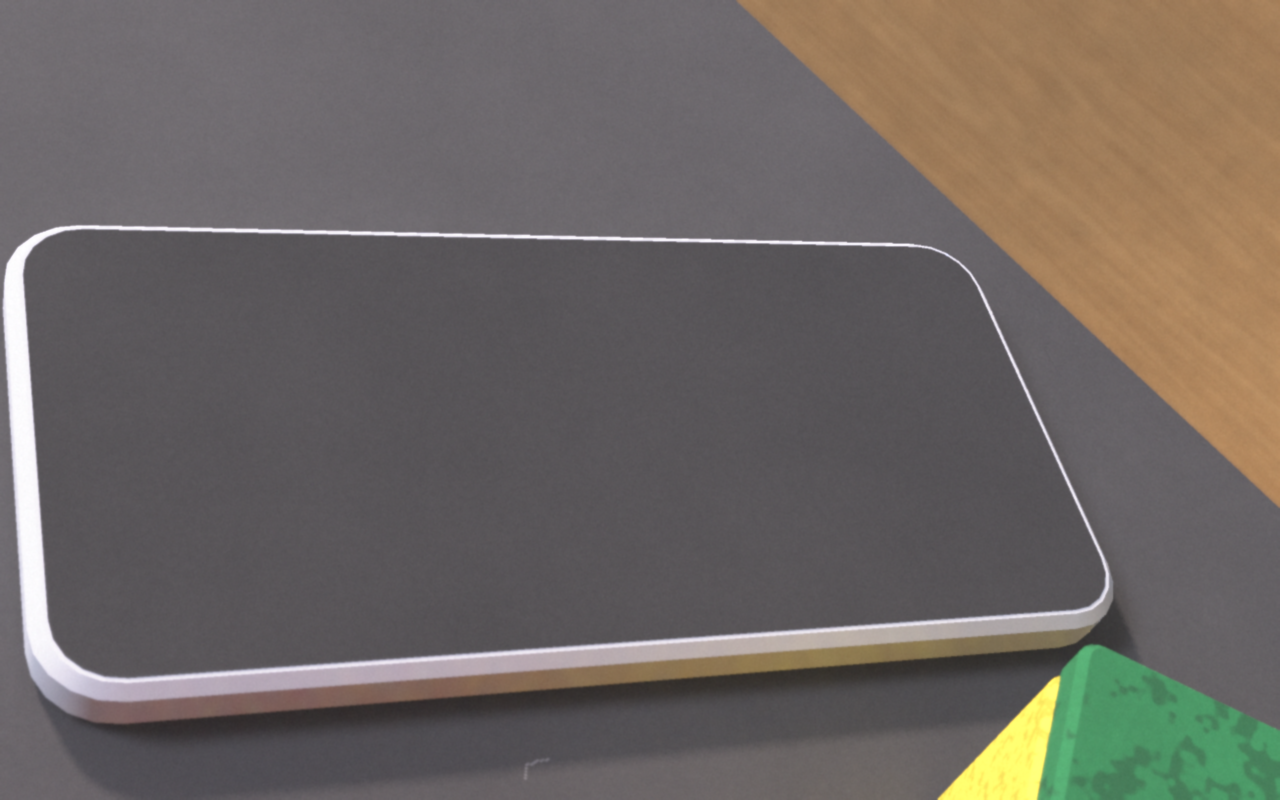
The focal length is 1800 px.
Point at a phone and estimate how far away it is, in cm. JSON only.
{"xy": [514, 466], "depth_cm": 22.6}
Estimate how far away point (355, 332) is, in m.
0.23
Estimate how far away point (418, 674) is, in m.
0.20
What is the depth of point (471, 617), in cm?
21.1
